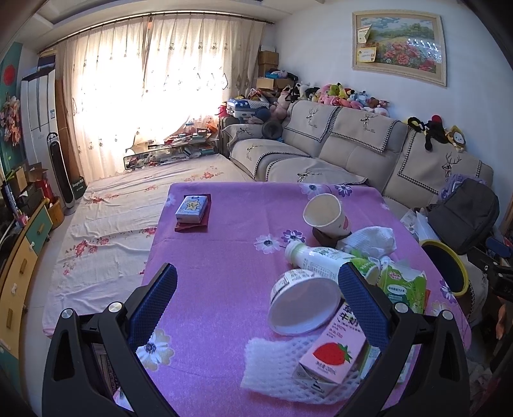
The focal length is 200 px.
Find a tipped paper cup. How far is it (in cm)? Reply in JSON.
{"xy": [325, 216], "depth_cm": 34.1}
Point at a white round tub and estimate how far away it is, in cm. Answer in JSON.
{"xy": [303, 303], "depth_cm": 21.1}
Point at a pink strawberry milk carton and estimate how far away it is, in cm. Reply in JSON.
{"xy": [332, 356], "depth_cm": 14.0}
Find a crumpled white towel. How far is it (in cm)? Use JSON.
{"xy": [372, 239], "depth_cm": 30.6}
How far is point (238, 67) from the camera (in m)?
2.306
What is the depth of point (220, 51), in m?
2.064
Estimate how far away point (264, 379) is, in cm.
14.0
